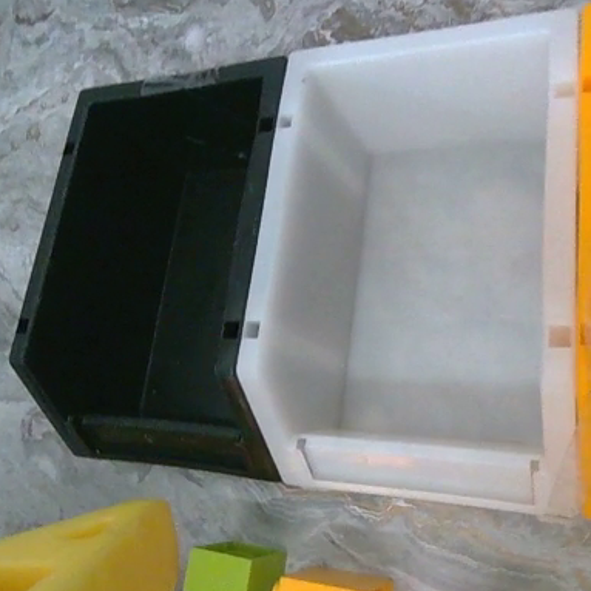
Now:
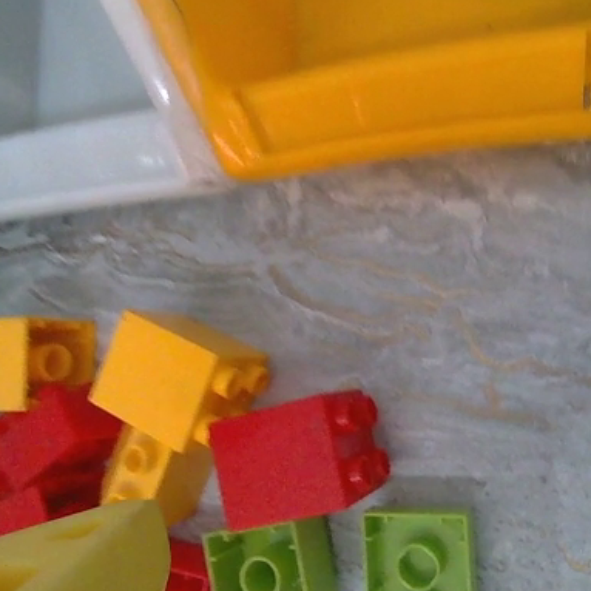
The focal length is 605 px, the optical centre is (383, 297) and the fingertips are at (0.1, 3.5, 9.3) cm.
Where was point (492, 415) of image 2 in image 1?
out of view
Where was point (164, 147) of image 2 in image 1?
[537, 487]
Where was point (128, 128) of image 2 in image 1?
[504, 464]
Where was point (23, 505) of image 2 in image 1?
out of view
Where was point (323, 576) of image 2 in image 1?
out of view
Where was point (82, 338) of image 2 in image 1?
out of view
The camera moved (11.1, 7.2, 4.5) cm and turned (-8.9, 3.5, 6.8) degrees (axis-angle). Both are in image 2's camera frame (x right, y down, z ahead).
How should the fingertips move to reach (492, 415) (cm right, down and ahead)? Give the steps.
Match in image 1: out of view, so can't triangulate
Depth: about 18.1 cm
Right of the camera = (x - centre x) * depth / focal length = (492 - 383) * 18.1 / 605 = 3.3 cm
Down from the camera = (y - centre y) * depth / focal length = (415 - 297) * 18.1 / 605 = 3.5 cm
Offset = (right, down, depth) - fingertips = (3.3, 3.5, 18.1) - (0.1, 3.5, 9.3) = (3.2, 0.0, 8.8) cm
Between the fingers? no
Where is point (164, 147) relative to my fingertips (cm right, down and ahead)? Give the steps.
Match in image 1: (537, 487)
Lens distortion: small
Without the rotation = (537, 487) rotated by (8.9, -3.5, -6.8) degrees = (509, 370)
Parallax in x = 509 - 164 = 345 px
Pixels from centre = 509 - 383 = 126 px
Depth = (focal length * move right - pixels from centre * move ahead) / parallax = (605 * 11.1 - 126 * 4.5) / 345 = (6715.5 - 567) / 345 = 6148.5 / 345 = 17.8 cm
Right of the camera = (x - centre x) * depth / focal length = (164 - 383) * 17.8 / 605 = -6.4 cm
Down from the camera = (y - centre y) * depth / focal length = (147 - 297) * 17.8 / 605 = -4.4 cm
Offset = (right, down, depth) - fingertips = (-6.4, -4.4, 17.8) - (0.1, 3.5, 9.3) = (-6.5, -7.9, 8.5) cm
Between the fingers? no
